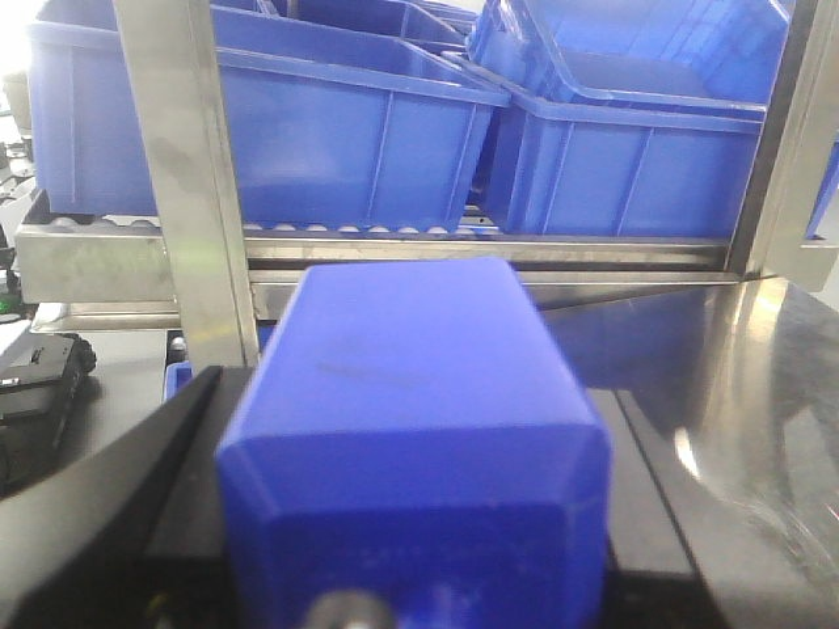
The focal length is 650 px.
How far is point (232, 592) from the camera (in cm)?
7.5
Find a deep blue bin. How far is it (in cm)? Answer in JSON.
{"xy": [412, 455], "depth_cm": 7.0}
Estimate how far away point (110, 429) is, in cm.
153.2
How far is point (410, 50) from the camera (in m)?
0.881
